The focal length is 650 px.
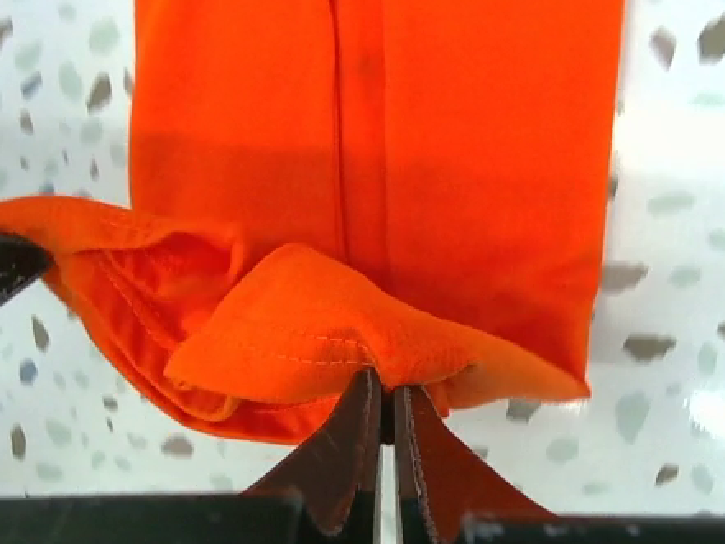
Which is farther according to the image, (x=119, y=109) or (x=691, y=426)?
(x=119, y=109)

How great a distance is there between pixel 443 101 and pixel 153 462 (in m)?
0.242

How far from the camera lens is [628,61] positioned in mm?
248

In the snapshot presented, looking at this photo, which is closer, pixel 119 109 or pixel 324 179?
pixel 324 179

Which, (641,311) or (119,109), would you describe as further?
(119,109)

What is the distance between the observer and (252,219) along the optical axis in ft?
0.997

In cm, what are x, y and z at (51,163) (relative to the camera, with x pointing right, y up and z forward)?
(-16.7, 5.8, 35.8)

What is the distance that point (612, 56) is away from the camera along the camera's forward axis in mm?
243

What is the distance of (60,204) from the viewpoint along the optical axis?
0.226 metres

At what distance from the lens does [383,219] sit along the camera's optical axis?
280 mm

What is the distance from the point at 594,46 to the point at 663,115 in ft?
0.123

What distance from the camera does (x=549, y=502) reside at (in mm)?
272

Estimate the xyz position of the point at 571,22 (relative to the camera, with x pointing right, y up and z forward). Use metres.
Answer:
(0.078, 0.094, 0.244)

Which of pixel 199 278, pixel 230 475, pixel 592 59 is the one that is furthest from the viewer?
pixel 230 475

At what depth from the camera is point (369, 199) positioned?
0.281m

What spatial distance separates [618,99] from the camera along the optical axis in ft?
0.822

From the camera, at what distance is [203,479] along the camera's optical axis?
0.339 metres

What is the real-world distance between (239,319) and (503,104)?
144mm

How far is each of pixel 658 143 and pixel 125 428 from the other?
0.300m

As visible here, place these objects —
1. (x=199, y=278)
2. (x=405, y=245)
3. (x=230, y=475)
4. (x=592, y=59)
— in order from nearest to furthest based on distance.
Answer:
(x=199, y=278) → (x=592, y=59) → (x=405, y=245) → (x=230, y=475)

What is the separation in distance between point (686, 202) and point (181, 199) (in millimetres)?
225

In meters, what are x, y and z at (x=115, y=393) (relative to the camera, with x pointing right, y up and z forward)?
(-0.134, -0.067, 0.355)
